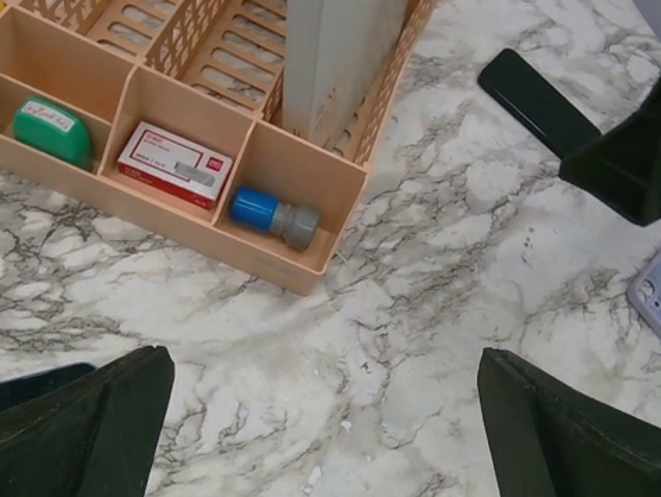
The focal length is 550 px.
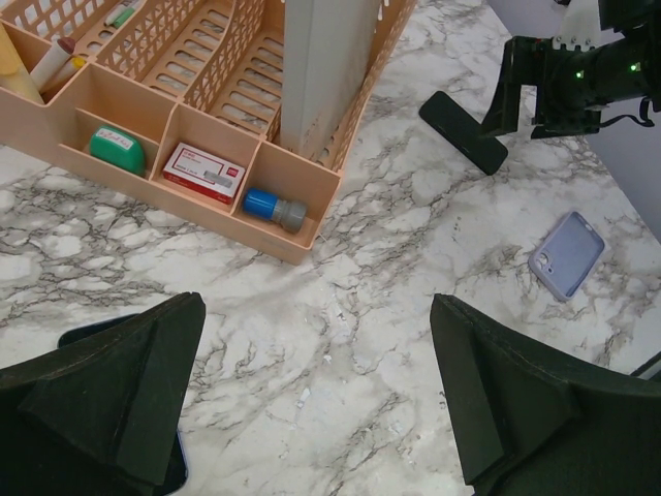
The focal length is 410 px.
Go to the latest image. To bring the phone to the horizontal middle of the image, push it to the left.
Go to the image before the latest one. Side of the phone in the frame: left.
